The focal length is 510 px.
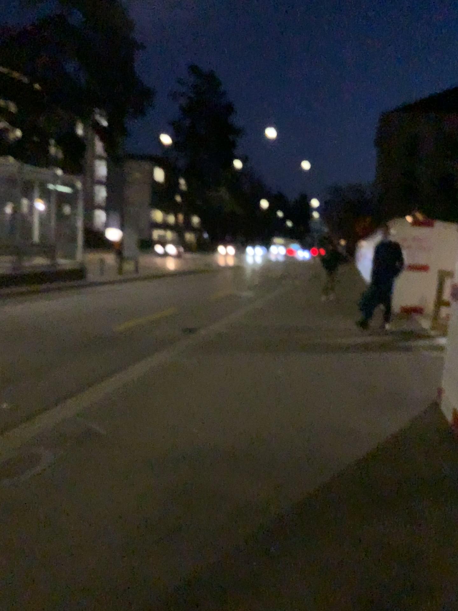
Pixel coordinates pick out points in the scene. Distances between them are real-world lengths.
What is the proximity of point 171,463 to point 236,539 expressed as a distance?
35.0 inches

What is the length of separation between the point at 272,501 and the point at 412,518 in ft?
2.35

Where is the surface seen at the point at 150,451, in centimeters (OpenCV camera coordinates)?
(-50, 98, 330)

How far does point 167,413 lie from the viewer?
4070 mm

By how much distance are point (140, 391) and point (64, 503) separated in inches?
81.6

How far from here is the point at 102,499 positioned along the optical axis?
2.65m

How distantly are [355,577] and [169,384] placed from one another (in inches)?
119

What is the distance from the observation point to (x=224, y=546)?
2.28m

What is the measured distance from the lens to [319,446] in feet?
11.6

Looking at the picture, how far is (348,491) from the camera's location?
2879mm

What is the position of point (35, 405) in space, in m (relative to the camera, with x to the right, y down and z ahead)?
(-1.57, 0.87, 4.20)

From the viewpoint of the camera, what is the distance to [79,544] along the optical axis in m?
2.25

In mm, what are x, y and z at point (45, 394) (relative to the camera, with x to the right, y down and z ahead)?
(-1624, 844, 4559)

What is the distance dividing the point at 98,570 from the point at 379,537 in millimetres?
1290

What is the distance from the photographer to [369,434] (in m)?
3.81

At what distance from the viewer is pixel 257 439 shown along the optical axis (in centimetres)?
361

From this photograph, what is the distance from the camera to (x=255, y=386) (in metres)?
4.98
